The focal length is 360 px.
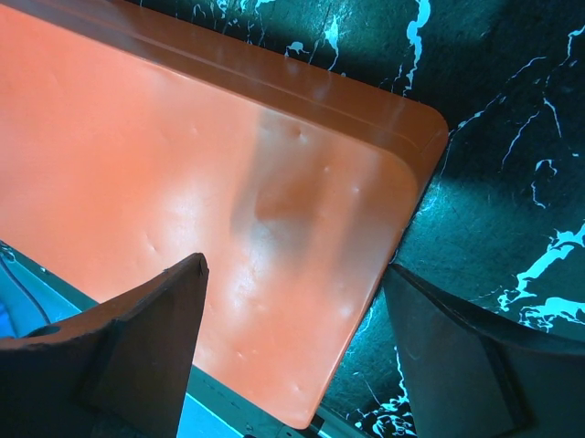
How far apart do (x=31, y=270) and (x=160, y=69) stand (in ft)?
1.734

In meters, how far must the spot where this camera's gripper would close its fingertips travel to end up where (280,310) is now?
0.039

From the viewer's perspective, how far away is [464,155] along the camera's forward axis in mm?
165

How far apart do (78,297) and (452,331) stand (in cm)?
52.8

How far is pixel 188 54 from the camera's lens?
161mm

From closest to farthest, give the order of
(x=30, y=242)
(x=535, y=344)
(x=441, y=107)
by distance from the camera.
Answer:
1. (x=535, y=344)
2. (x=441, y=107)
3. (x=30, y=242)

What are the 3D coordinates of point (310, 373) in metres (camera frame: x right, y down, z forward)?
(0.008, 0.081, 0.191)

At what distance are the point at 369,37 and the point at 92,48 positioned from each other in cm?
12.5

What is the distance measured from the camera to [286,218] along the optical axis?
150mm

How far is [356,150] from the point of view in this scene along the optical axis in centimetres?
12.2

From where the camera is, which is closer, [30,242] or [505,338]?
[505,338]

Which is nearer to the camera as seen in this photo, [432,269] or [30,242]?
[432,269]

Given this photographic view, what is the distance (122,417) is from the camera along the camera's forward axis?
8.0cm

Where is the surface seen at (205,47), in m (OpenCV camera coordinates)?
(-0.044, -0.085, 0.172)

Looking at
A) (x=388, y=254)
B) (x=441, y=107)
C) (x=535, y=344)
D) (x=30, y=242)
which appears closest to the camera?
(x=535, y=344)

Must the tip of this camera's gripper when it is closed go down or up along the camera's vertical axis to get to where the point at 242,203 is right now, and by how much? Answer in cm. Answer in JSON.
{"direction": "up", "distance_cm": 2.8}

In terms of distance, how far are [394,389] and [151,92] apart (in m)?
0.253

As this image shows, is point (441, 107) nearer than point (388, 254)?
No

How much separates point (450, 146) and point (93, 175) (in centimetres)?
19.1

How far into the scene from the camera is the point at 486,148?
15.9cm

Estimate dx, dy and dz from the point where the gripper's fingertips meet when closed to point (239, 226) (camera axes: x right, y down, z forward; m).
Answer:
(-0.024, -0.018, 0.016)

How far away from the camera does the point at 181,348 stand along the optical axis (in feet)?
0.387

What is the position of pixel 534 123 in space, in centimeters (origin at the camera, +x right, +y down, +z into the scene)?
(9.8, -4.1, 14.6)

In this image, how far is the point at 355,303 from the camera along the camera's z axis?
154 millimetres

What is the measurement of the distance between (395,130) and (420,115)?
28mm

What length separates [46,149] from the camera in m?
0.214

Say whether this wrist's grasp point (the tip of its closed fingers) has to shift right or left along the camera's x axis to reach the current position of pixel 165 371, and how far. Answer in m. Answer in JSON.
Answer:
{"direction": "left", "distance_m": 0.037}
